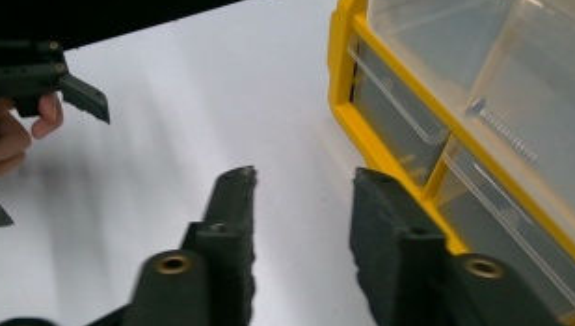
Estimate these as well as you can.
Query: Quick one: depth of the screw near (501, 133)? Report lengths in cm. Roughly is fine.
Result: Maybe 23 cm.
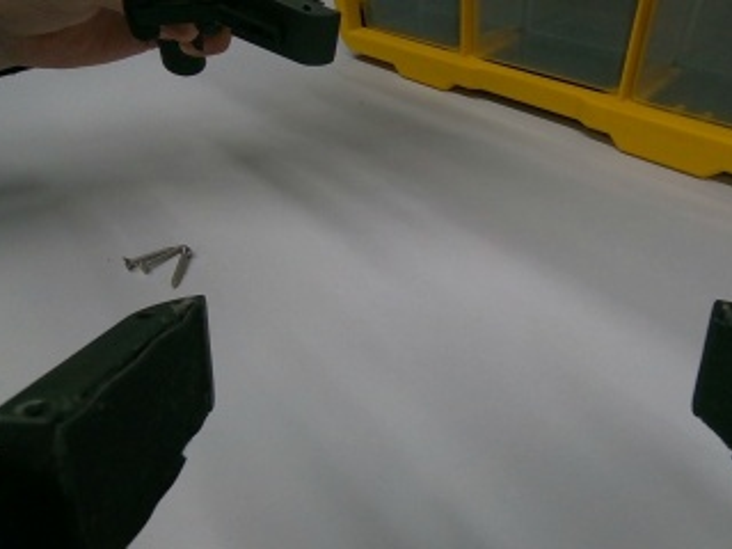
Query: Quick one: depth of the screws near (163, 257)? Report lengths in cm. Roughly is fine.
Result: Maybe 26 cm.
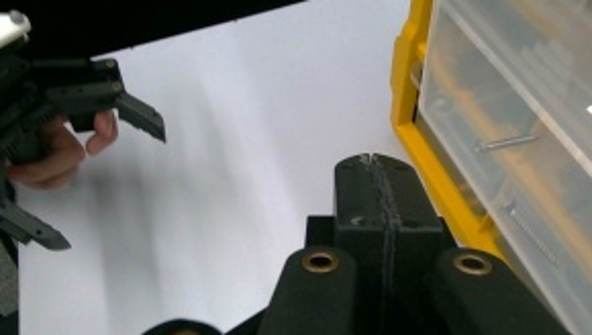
Query: Quick one: depth of the surface at (578, 190)? Report lengths in cm. Roughly is fine.
Result: Maybe 22 cm.
